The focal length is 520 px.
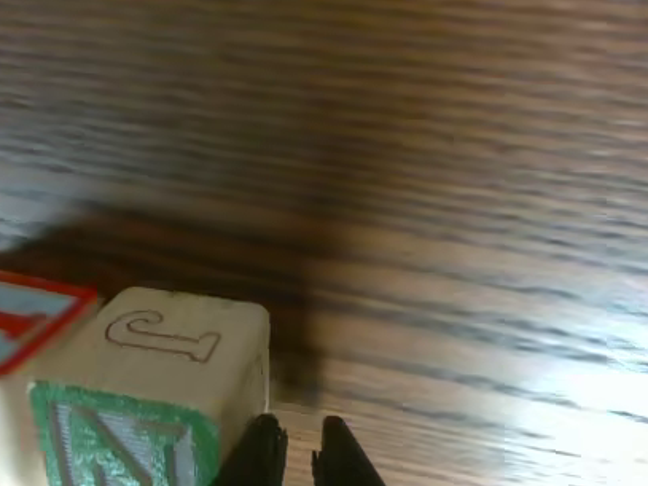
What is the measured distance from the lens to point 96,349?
84 mm

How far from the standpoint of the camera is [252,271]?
96 mm

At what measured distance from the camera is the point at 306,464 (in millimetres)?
111

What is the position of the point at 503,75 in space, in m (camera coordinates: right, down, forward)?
(0.027, -0.025, 0.078)

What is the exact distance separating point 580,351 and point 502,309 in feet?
0.05

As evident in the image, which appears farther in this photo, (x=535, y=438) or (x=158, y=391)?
(x=535, y=438)

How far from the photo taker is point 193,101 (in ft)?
0.28

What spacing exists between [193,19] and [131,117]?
0.065 ft

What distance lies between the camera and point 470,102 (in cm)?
8.0

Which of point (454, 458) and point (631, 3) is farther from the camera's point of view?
point (454, 458)

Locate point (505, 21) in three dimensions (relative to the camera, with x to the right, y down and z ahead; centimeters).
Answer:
(2.6, -3.2, 7.5)

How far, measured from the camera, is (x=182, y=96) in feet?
0.28

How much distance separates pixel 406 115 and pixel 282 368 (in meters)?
0.05

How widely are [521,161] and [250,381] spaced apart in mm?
57

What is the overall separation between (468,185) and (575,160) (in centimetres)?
1.6

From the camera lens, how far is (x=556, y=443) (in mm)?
100

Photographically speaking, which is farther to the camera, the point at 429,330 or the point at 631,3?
the point at 429,330

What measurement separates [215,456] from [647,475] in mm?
81

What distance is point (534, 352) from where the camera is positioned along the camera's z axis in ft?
0.31

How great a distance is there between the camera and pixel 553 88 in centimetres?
7.8

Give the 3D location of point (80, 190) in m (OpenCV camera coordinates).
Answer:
(-0.046, -0.010, 0.095)
